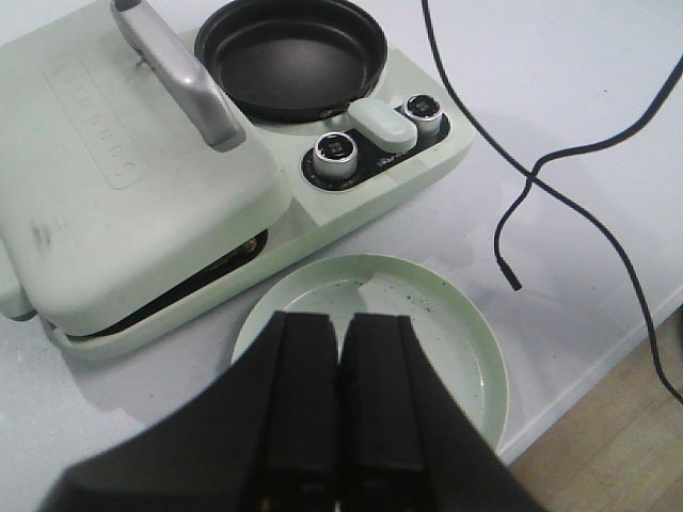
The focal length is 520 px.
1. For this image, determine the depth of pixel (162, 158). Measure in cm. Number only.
32.8
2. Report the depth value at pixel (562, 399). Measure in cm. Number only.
36.6
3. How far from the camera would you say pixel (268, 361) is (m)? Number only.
0.092
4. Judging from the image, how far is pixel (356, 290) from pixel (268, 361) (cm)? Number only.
31.4
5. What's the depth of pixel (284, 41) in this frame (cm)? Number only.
50.2
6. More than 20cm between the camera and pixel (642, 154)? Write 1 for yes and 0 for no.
1
